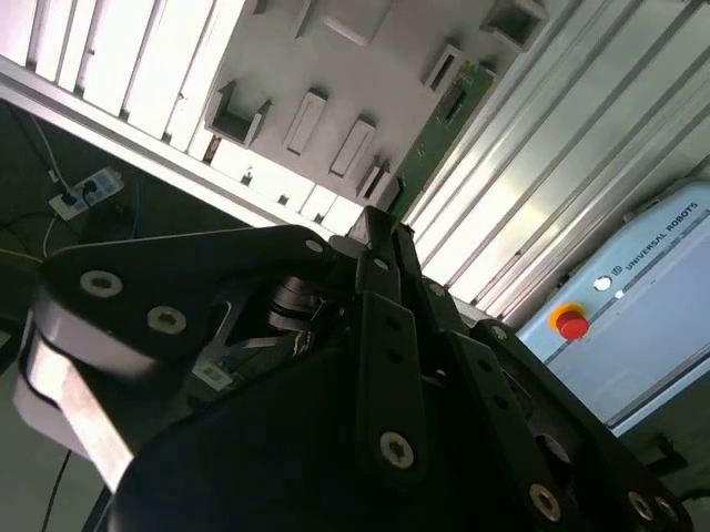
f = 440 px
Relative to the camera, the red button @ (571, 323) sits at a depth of 433mm.
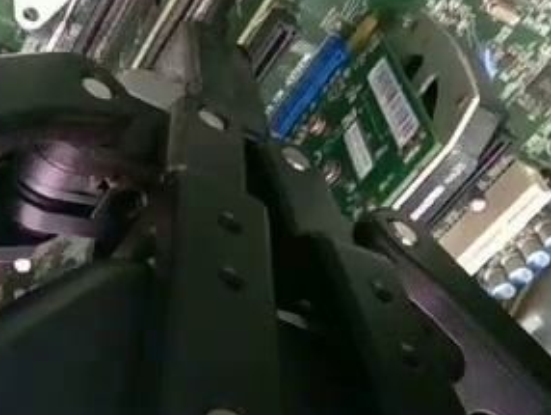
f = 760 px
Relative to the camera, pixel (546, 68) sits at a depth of 249mm.
